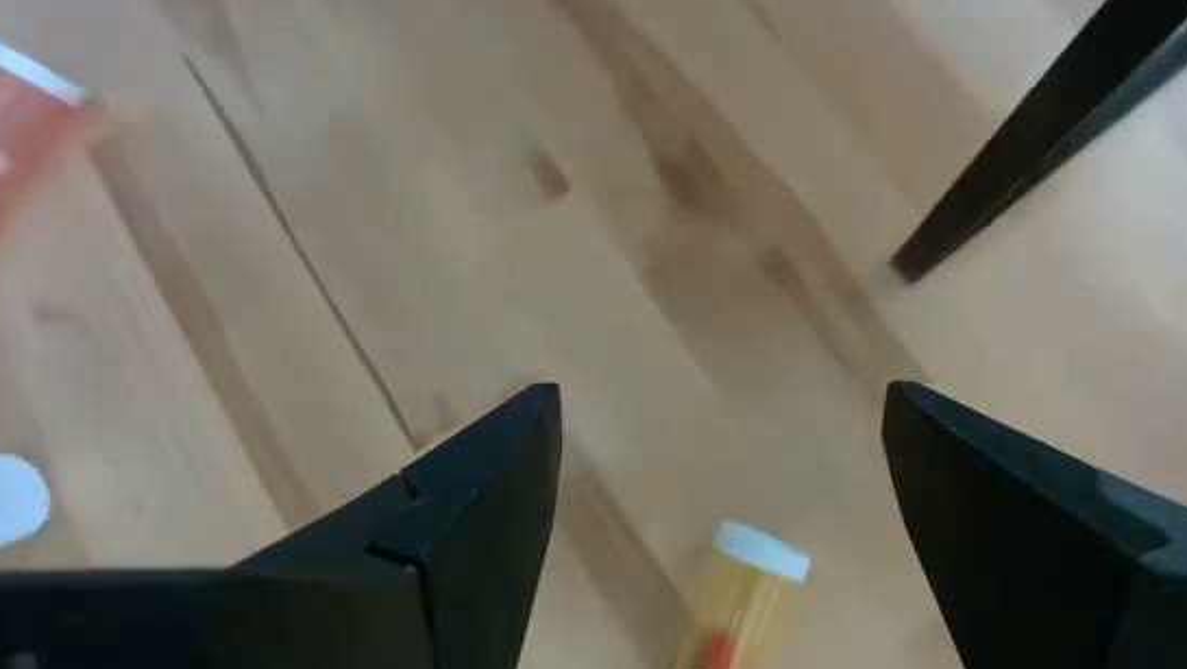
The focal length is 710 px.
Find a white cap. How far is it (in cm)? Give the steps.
Pixel: (16, 500)
Edges: (15, 456), (15, 541)
Size in the image = 541 - 456 = 85 px
True size ~ 2.5 cm
Depth = focal length * true size / size in the image = 710 * 2.5 / 85 = 20.9 cm
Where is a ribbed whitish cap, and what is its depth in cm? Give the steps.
Pixel: (756, 548)
Edges: (717, 532), (808, 570)
Size in the image = sqrt((808 - 717)**2 + (570 - 532)**2) = 99 px
True size ~ 2.8 cm
Depth = focal length * true size / size in the image = 710 * 2.8 / 99 = 20.1 cm
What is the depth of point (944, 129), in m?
0.236
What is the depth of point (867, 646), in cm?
19.8
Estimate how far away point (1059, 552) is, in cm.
6.8
